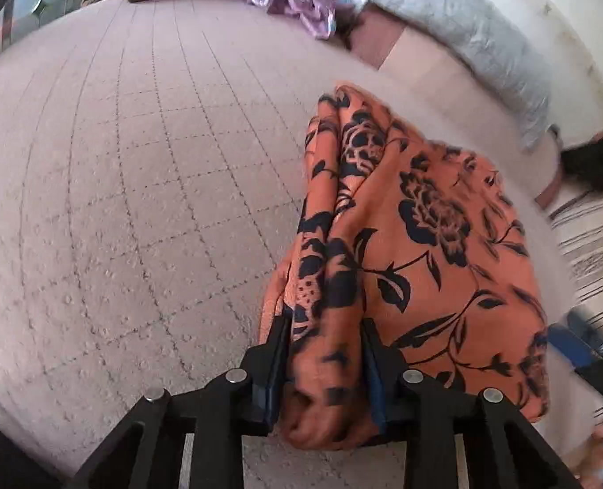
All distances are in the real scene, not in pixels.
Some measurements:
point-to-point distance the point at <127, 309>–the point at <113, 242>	31 millimeters
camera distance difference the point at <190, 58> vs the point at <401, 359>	111 millimeters
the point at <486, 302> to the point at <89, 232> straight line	222 millimeters
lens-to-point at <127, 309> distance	91 millimeters
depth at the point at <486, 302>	139 millimeters
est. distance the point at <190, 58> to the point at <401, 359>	279 millimeters
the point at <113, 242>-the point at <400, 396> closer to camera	The point at <400, 396>
